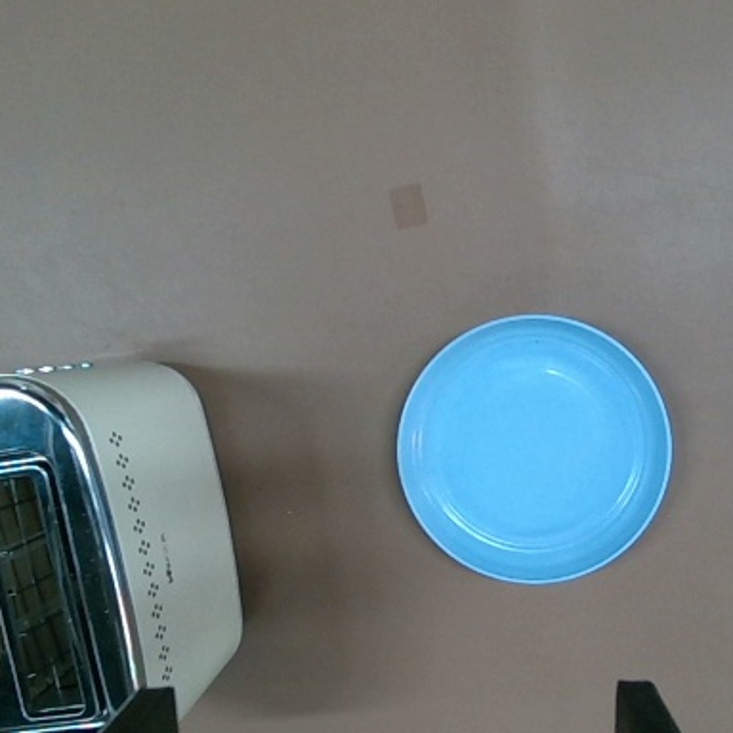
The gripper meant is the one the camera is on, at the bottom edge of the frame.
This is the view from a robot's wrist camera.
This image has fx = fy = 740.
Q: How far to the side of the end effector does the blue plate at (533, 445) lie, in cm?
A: right 7.3 cm
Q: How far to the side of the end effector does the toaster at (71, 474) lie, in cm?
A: left 19.4 cm
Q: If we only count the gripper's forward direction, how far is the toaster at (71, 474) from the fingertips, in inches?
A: 9.2 in
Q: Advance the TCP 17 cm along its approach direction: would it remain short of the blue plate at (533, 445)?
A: yes
